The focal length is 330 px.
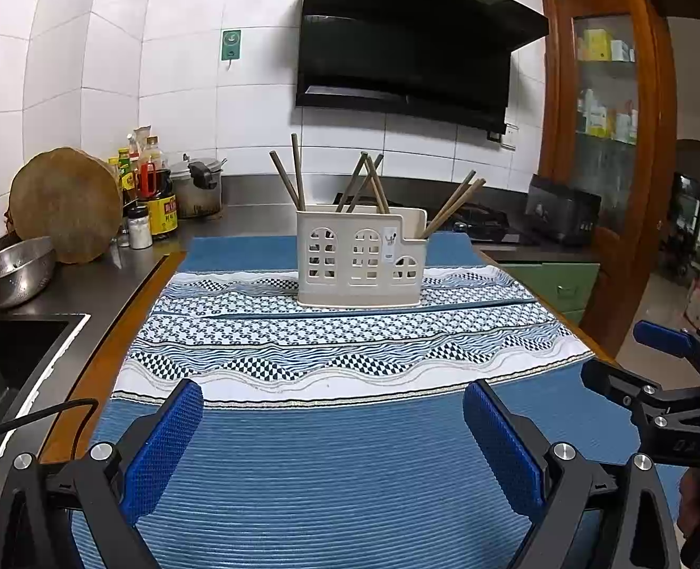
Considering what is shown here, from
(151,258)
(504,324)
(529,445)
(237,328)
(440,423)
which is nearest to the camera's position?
(529,445)

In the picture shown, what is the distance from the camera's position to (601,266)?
1.067m

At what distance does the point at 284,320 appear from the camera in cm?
45.6

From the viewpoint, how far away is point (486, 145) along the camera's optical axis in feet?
4.278

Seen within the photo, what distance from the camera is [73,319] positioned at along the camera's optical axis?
41.5 centimetres

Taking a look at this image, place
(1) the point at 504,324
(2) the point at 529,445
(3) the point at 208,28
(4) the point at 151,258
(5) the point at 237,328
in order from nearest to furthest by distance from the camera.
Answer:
(2) the point at 529,445
(5) the point at 237,328
(1) the point at 504,324
(4) the point at 151,258
(3) the point at 208,28

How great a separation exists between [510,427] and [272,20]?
1.370 meters

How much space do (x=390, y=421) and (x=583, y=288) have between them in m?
1.208

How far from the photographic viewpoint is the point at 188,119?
1.013m

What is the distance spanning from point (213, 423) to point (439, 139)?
133.8 centimetres

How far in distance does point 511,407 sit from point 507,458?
29.7 cm

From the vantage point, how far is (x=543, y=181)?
1115 millimetres

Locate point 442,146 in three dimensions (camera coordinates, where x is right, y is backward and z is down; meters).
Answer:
(0.401, -1.272, -0.591)

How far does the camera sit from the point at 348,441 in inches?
11.04

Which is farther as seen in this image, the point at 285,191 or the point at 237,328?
the point at 285,191

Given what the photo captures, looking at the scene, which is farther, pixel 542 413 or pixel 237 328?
pixel 237 328

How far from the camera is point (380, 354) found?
15.82 inches

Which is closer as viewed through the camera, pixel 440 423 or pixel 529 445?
pixel 529 445

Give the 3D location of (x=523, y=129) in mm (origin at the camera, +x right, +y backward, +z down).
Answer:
(853, -1297, -757)

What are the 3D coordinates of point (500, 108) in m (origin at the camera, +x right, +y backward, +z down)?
(0.662, -1.159, -0.761)

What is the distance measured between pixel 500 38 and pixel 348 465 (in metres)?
1.481

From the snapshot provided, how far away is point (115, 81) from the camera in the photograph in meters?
0.699

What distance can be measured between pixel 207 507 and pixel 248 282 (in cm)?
41.0
